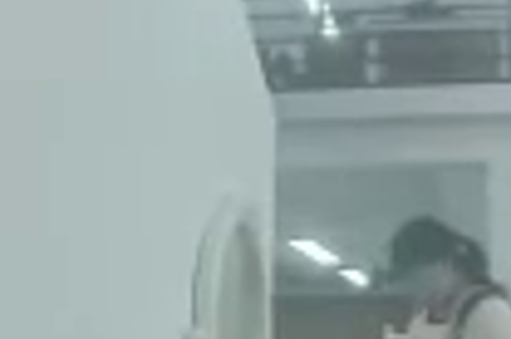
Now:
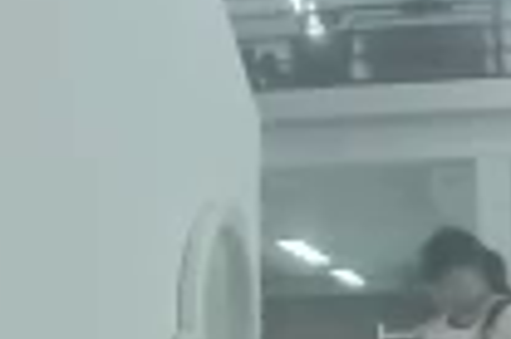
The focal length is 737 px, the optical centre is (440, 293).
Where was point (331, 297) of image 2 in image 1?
[340, 297]
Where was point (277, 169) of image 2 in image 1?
[292, 169]
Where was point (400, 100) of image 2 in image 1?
[413, 103]
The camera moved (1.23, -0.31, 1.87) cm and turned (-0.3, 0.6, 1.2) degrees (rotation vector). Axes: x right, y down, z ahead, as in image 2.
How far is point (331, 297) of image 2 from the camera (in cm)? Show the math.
In image 1: (340, 297)
Lens distortion: small
Corrected for the turn = (340, 297) rotated by (0.3, -0.6, -1.2) degrees = (332, 295)
Disparity in y = 295 - 297 = -2 px, too small to triangulate
Estimated depth ≈ 497.2 cm
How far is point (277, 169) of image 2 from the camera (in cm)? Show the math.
In image 1: (292, 169)
Lens distortion: small
Corrected for the turn = (292, 169) rotated by (0.3, -0.6, -1.2) degrees = (281, 168)
Disparity in x = 281 - 277 = 4 px, too small to triangulate
Estimated depth ≈ 474.2 cm
